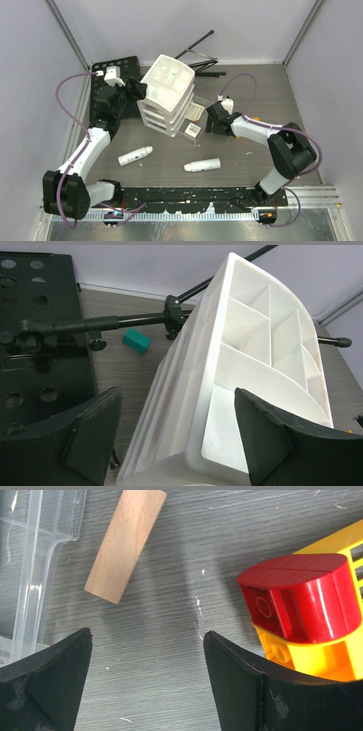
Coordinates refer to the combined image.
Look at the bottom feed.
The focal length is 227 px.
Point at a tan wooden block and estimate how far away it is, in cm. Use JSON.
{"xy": [126, 540], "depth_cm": 13.8}
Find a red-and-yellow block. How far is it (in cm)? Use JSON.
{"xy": [314, 616], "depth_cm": 10.1}
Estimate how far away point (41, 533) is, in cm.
15.0
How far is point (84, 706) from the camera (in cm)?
18.7
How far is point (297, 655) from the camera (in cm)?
11.9
